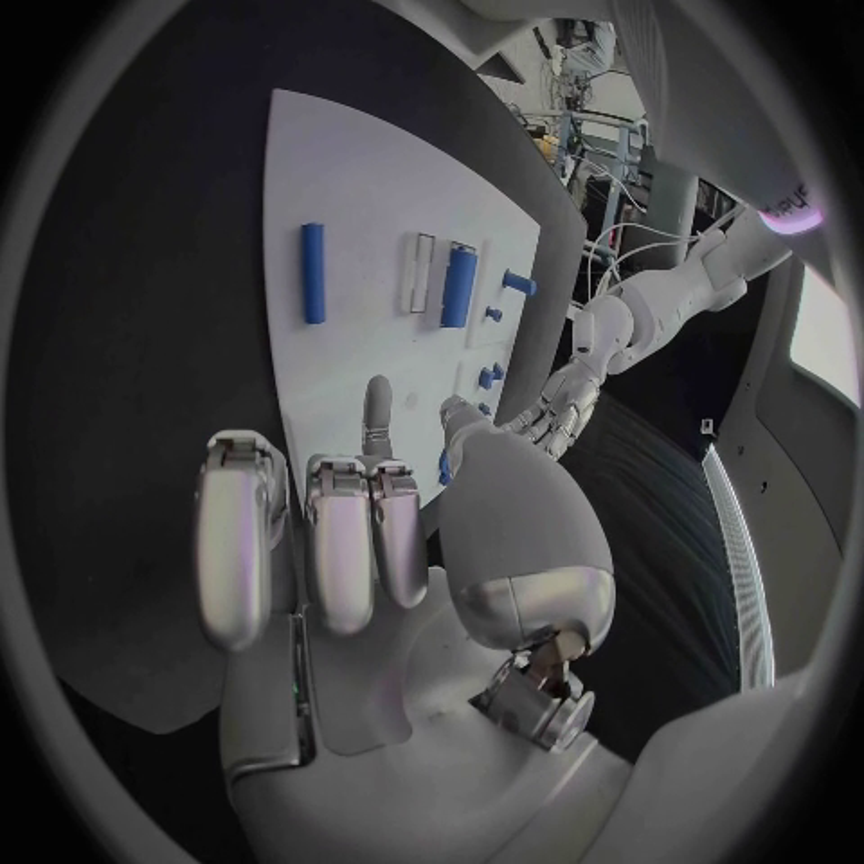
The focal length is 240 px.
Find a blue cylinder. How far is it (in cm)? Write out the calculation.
Pixel: (314, 234)
Edges: (314, 224), (314, 323)
Size in pixels = 323 - 224 = 99 px
Physical size ≈ 5.1 cm
Depth = focal length * physical size / size in pixels = 240 * 5.1 / 99 = 12.4 cm
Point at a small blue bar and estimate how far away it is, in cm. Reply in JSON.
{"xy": [512, 279], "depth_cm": 28.3}
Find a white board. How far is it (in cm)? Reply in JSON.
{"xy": [373, 188], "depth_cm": 14.0}
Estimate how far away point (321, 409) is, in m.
0.18
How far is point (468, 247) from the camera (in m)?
0.20
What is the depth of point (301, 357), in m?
0.16
